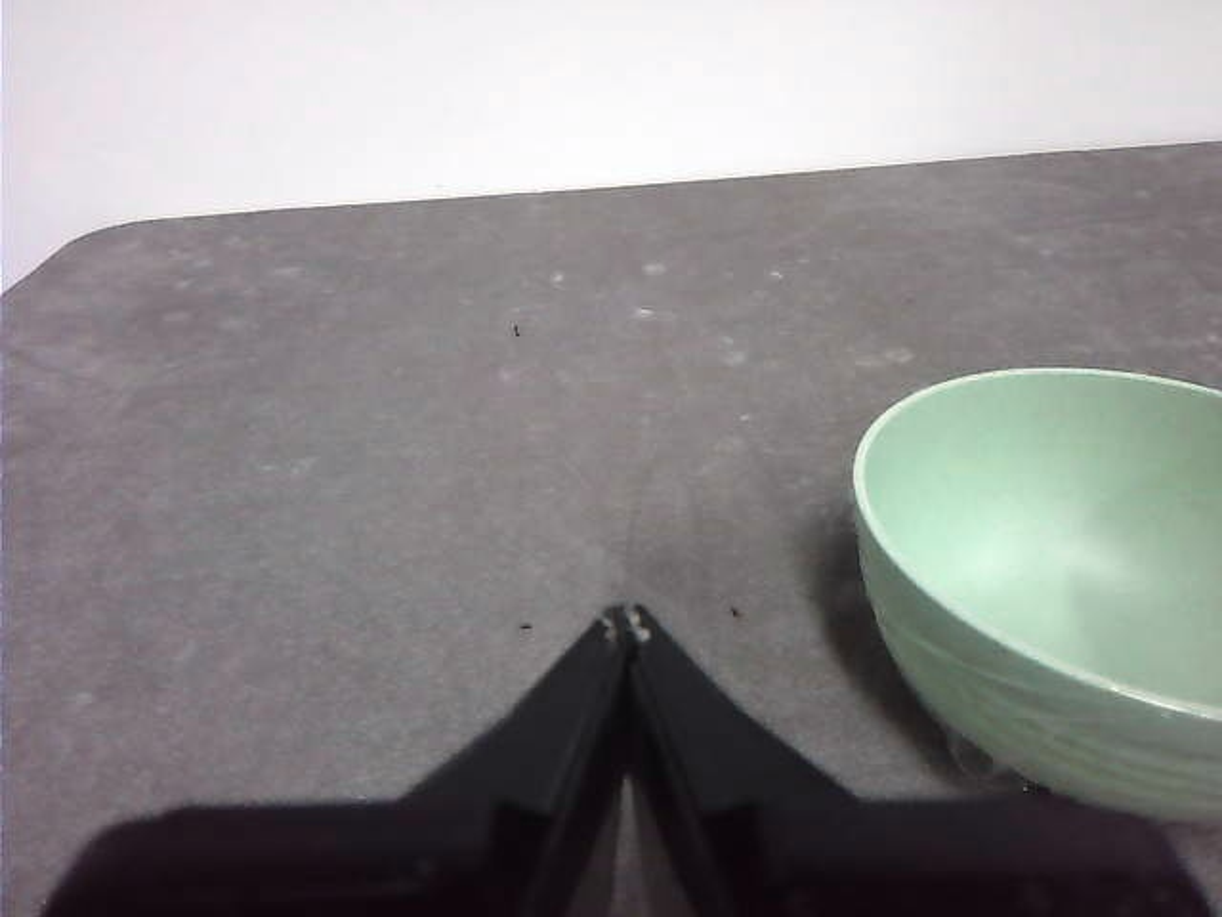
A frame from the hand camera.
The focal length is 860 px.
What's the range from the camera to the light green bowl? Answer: 0.304 meters
